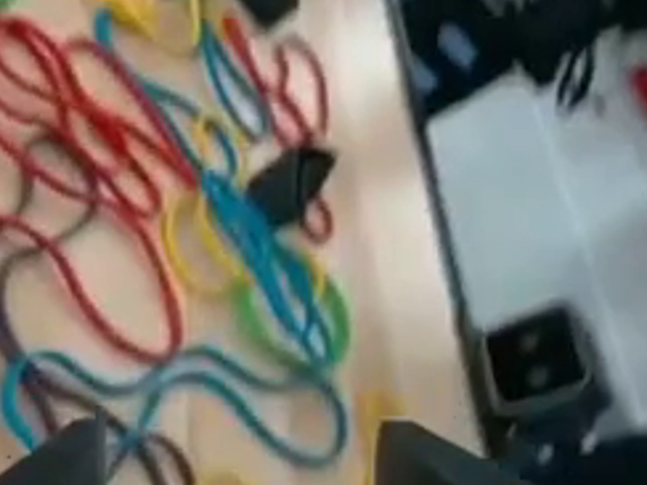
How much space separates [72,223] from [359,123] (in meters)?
0.240

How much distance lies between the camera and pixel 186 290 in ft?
0.886

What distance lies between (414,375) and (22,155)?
0.669 ft

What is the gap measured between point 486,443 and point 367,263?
0.326 ft

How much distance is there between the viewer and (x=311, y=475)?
28.0 centimetres

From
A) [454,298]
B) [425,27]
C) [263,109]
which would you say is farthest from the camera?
[425,27]

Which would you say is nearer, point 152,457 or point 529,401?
point 152,457

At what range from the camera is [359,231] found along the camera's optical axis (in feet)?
1.297

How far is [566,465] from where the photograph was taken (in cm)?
40.1

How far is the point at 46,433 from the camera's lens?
19.7cm

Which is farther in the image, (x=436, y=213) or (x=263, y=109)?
(x=436, y=213)

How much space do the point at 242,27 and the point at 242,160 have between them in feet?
0.288

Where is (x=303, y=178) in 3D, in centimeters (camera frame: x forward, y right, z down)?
(32.8, -0.9, -2.3)

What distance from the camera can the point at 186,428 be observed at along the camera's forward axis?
24.0cm

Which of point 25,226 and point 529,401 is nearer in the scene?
point 25,226

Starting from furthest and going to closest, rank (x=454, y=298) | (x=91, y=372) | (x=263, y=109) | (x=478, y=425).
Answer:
(x=454, y=298) → (x=478, y=425) → (x=263, y=109) → (x=91, y=372)

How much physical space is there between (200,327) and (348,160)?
0.178m

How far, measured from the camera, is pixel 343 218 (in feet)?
1.278

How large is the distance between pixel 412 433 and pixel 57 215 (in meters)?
0.161

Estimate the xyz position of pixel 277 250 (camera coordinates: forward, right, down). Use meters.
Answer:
(0.314, -0.018, 0.003)

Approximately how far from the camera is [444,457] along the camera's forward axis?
9.4cm

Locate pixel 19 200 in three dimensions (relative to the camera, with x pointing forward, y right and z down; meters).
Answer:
(0.227, -0.083, -0.012)

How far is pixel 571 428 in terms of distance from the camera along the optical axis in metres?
0.391
